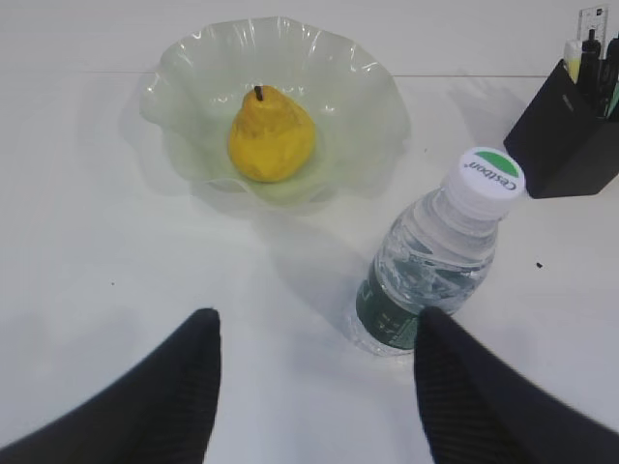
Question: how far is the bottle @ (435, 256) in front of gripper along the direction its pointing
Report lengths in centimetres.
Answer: Roughly 12.0 centimetres ahead of the tips.

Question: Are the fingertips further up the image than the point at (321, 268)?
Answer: No.

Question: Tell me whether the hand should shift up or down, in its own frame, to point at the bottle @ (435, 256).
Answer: It's down.

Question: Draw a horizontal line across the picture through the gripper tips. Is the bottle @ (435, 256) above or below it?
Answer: In the picture, the bottle @ (435, 256) is above the gripper tips.

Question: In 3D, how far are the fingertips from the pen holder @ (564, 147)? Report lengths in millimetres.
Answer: I'd put it at 364 millimetres.

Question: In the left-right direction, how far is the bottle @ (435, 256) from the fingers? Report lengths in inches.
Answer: Looks like 2.4 inches right.

